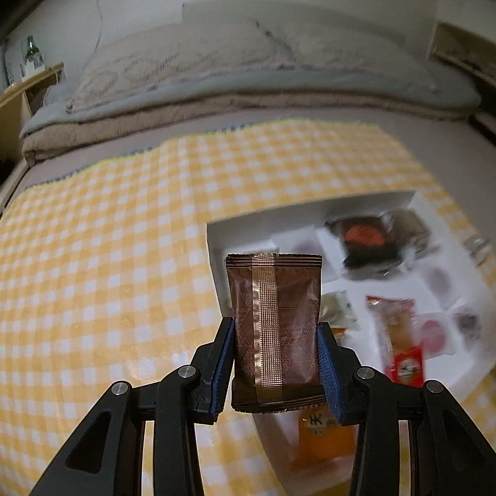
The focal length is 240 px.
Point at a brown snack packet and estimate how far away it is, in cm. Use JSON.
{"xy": [275, 292], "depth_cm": 10.6}
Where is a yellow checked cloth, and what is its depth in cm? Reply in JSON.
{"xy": [95, 288], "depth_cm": 26.0}
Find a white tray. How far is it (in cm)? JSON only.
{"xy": [248, 233], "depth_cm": 30.5}
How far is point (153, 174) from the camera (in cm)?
38.7
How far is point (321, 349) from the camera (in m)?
0.097
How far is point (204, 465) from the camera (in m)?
0.165
